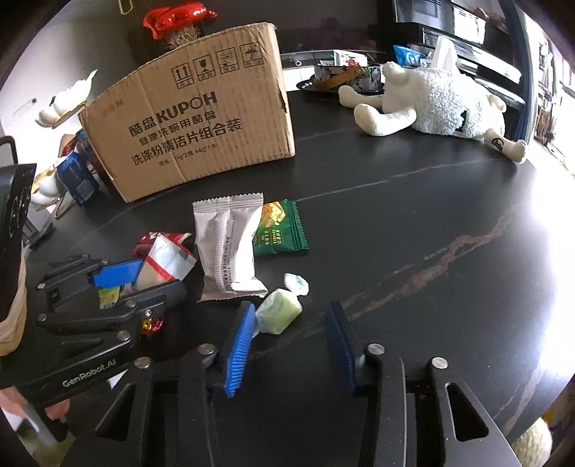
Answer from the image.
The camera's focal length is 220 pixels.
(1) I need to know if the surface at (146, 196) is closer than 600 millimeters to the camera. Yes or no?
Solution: Yes.
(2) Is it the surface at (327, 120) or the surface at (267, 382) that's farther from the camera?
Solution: The surface at (327, 120).
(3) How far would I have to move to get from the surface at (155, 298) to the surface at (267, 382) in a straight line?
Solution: 86 millimeters.
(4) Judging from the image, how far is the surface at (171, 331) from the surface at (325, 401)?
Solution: 110 millimeters.
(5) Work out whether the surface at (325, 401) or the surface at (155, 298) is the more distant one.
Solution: The surface at (155, 298).
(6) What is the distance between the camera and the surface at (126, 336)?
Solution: 78 millimeters.
